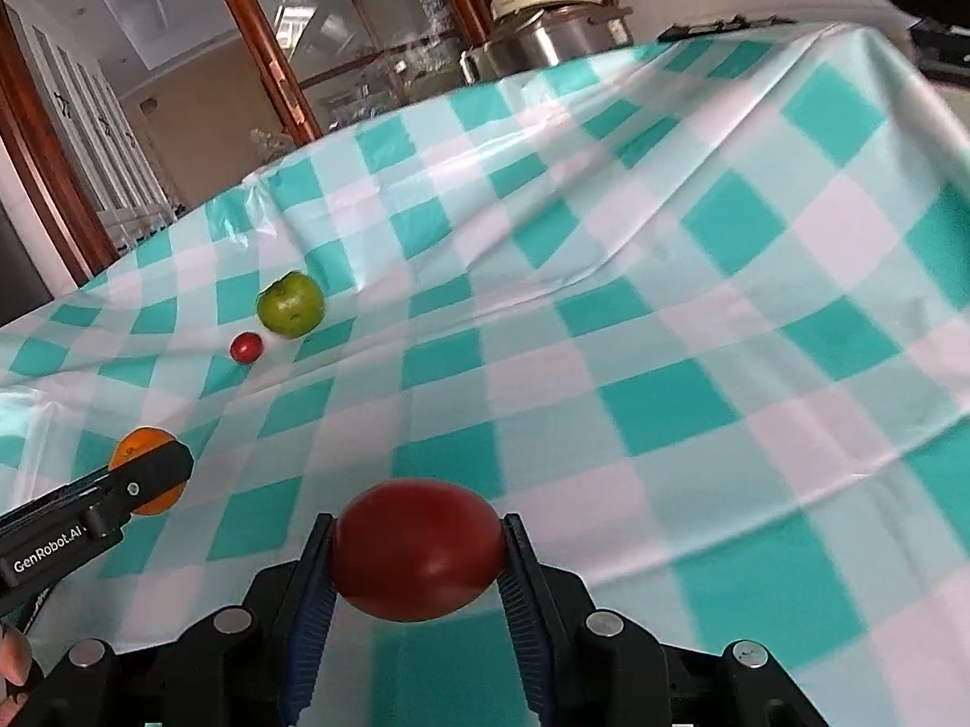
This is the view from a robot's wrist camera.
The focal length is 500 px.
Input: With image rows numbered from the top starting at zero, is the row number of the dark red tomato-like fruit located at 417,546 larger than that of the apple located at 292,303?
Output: Yes.
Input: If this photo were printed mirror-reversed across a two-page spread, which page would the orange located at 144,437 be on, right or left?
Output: Right.
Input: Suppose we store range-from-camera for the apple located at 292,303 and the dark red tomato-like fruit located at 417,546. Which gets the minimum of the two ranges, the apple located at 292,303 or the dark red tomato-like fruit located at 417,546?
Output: The dark red tomato-like fruit.
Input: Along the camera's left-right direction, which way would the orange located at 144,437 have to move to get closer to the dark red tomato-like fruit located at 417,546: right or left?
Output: Right.
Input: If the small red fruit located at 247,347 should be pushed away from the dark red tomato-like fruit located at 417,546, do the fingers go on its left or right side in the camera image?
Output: Right.
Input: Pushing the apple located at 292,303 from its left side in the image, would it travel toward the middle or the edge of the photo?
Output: The middle.
